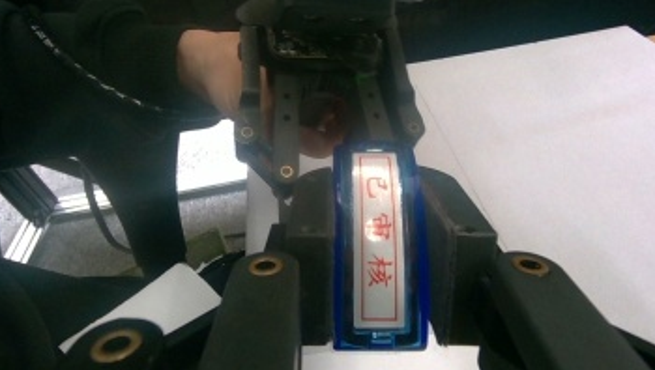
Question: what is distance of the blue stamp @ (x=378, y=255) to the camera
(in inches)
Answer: 3.3

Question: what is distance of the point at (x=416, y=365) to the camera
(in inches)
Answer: 10.0

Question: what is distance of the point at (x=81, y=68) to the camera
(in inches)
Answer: 10.8

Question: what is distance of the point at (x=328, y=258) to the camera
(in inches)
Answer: 3.0

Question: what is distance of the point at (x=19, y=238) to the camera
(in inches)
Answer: 52.2

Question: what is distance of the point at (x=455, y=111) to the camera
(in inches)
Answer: 16.9

